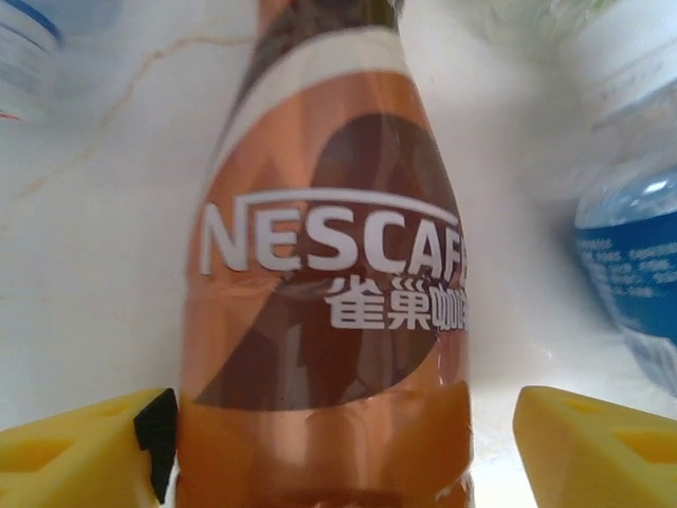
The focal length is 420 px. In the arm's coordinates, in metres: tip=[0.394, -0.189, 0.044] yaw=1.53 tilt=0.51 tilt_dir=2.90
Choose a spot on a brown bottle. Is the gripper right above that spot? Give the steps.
Brown bottle: at (325, 397)
Spot straight below the gripper: (346, 408)
Gap right in the image ≈ -0.007 m
Gap up in the image ≈ 0.013 m
Image right, in the arm's axes = (cos(yaw), sin(yaw)) = (cos(1.53), sin(1.53)) = (0.041, 0.999)
Image up, in the arm's axes = (-sin(yaw), cos(yaw)) = (-0.999, 0.041)
Move = gap right · image right + gap up · image up = -0.007 · (0.041, 0.999) + 0.013 · (-0.999, 0.041) = (-0.013, -0.006) m
Goal = tip + move = (0.394, -0.189) + (-0.013, -0.006) = (0.381, -0.195) m
Length of the move = √((-0.013)² + (-0.006)²) = 0.014 m
Lined up (within 0.02 m)? 0.014 < 0.02, so yes
